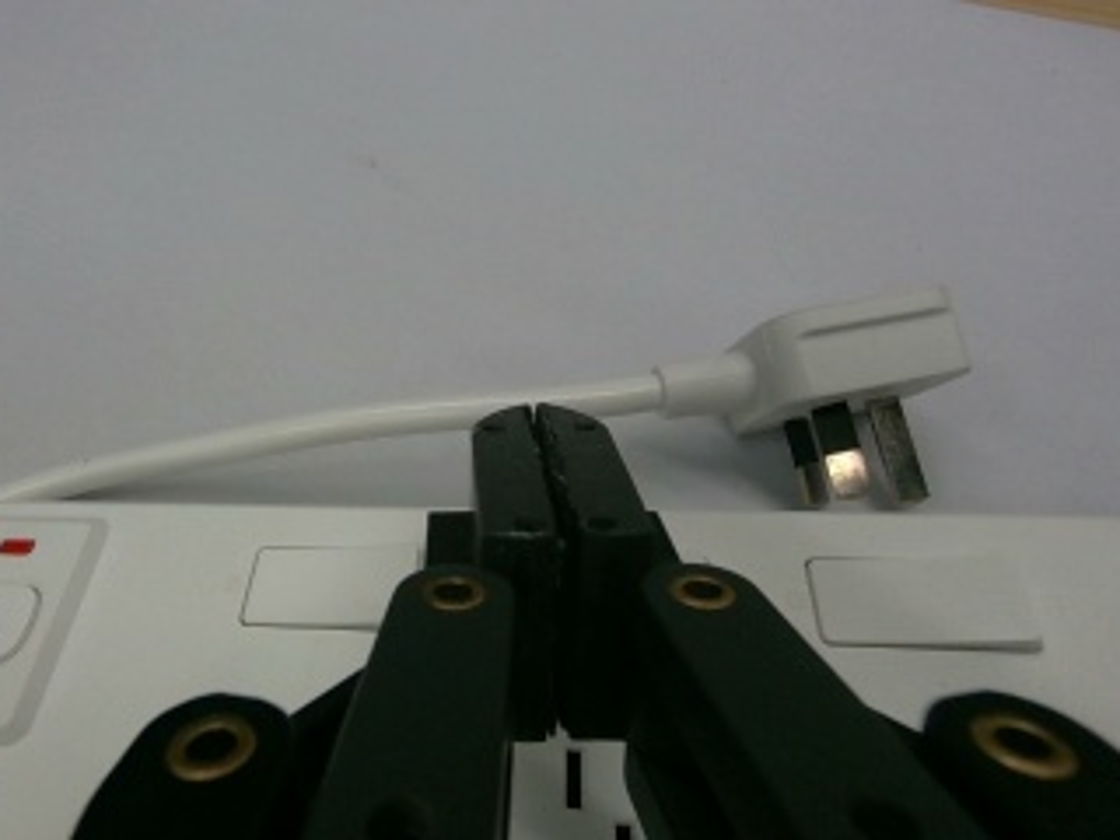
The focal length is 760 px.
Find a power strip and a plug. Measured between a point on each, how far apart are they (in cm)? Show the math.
Power strip: at (96, 610), depth ≈ 12.3 cm
Plug: at (831, 362), depth ≈ 13.0 cm
Offset across the image ≈ 13.0 cm
Depth offset = 13.0 − 12.3 = 0.7 cm
Straight-line distance = √(offset across the image² + depth offset²) = √(13.0² + 0.7²) = 13.0 cm
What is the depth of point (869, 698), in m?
0.104
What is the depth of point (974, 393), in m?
0.162
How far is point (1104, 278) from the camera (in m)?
0.178
